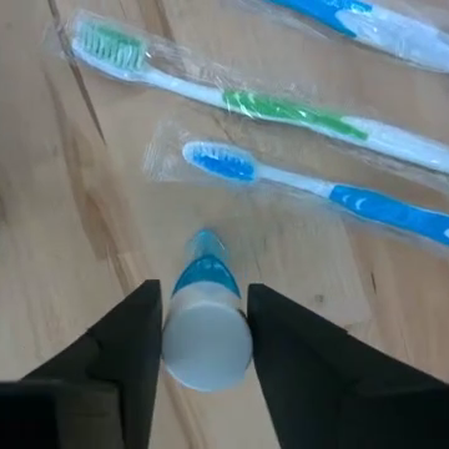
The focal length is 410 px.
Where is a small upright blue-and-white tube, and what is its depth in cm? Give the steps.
Location: (203, 317)
Edges: (168, 310), (240, 310)
Apparent size = 240 - 168 = 72 px
Real size ≈ 1.7 cm
Distance from the camera = focal length * real size / apparent size = 410 * 1.7 / 72 = 9.7 cm
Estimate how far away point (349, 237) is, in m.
0.183
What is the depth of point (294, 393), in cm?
7.6
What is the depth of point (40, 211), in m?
0.190
